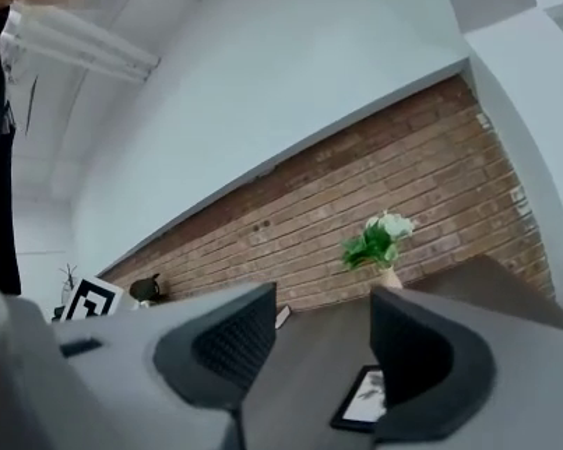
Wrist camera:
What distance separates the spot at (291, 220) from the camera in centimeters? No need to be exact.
98 centimeters

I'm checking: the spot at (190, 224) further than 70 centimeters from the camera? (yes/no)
yes

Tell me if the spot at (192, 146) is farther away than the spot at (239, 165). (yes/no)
yes

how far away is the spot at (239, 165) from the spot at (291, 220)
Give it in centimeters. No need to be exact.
34 centimeters

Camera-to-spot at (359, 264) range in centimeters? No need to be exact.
60 centimeters

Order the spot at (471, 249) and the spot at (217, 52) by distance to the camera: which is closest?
the spot at (471, 249)

